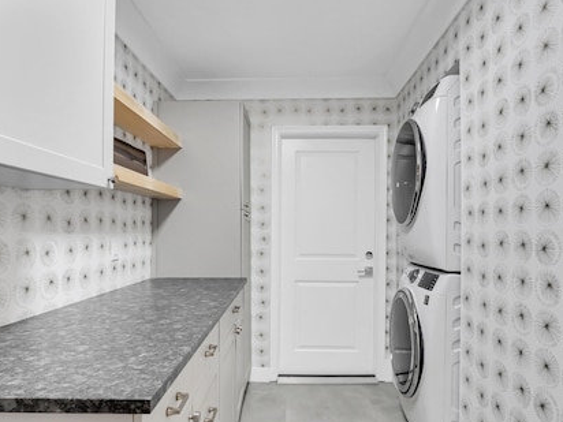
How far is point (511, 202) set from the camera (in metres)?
1.49

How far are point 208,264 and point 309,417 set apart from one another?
3.92 feet

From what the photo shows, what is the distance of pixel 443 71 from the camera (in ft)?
7.35

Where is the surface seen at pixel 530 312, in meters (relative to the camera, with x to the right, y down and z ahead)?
(0.85, 0.35, 1.36)

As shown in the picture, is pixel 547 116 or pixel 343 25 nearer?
pixel 547 116

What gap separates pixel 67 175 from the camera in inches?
42.6

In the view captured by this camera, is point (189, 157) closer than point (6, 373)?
No

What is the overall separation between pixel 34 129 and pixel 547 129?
1.47 m

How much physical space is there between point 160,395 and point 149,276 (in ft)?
6.44

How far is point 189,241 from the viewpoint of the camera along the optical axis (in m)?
2.71

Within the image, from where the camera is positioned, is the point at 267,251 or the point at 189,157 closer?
the point at 189,157

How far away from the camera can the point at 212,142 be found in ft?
8.96

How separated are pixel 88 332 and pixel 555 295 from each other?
4.76 ft

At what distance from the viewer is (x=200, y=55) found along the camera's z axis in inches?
110

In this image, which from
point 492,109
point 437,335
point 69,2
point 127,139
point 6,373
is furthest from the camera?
point 127,139

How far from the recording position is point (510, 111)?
1527 millimetres

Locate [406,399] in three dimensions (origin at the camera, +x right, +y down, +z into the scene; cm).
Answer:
(74, 111, 232)

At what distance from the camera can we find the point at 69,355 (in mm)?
1001

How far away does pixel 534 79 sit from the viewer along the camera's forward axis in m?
1.38

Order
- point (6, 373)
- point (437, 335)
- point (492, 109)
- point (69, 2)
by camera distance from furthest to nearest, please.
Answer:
1. point (437, 335)
2. point (492, 109)
3. point (69, 2)
4. point (6, 373)

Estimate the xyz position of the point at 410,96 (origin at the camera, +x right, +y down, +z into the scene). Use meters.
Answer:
(0.91, -0.80, 2.87)

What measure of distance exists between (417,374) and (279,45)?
2.12 m

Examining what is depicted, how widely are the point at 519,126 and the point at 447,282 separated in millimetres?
825
